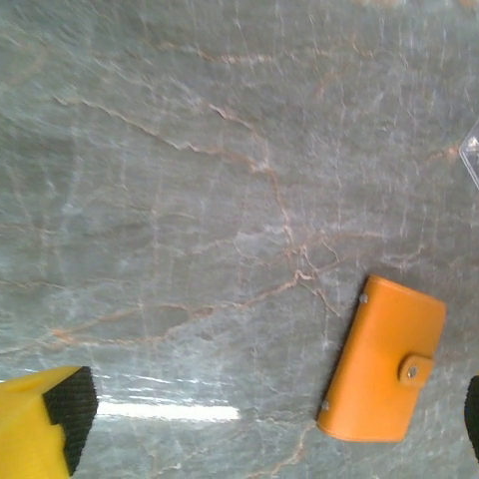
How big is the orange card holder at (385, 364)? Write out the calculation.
Real size ≈ 10.5 cm
Opposite edges: (358, 440), (411, 290)
Apparent size = √((411 − 358)² + (440 − 290)²) = 159 px
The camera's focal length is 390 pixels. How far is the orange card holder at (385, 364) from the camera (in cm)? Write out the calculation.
Depth = focal length × real size / apparent size = 390 × 10.5 / 159 = 25.8 cm
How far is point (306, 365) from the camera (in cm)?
24.5
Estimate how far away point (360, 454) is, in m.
0.287
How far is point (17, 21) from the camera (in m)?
0.144
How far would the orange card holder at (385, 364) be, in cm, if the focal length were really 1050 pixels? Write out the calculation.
Depth = focal length × real size / apparent size = 1050 × 10.5 / 159 = 69.3 cm
